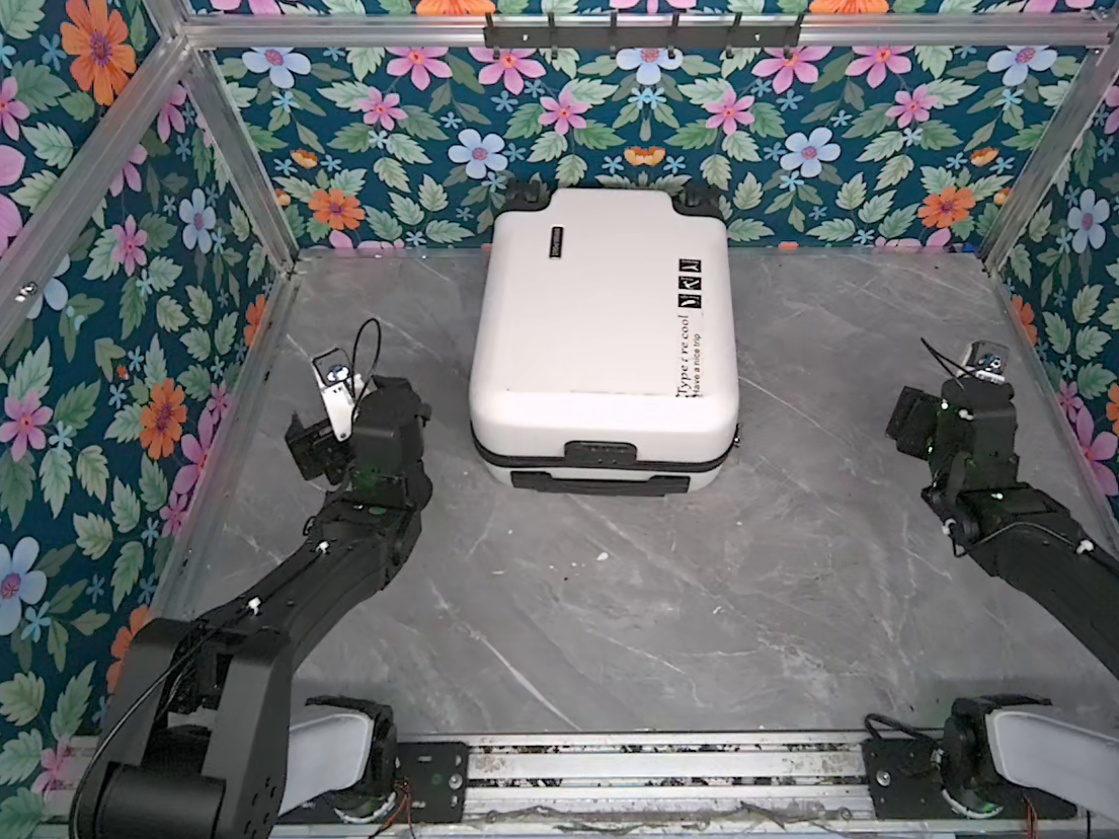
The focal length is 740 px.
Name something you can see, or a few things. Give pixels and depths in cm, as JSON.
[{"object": "black hook rack", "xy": [550, 35], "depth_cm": 93.3}]
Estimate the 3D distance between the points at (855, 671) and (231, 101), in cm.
107.9
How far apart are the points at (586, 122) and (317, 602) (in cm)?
75.6
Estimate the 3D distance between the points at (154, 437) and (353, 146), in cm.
48.1
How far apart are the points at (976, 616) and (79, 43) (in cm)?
117.2
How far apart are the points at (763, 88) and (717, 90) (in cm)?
6.4
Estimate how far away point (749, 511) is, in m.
0.94
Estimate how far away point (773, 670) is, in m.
0.82
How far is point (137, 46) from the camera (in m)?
0.89
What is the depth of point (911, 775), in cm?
74.6
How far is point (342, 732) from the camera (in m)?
0.61
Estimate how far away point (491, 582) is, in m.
0.89
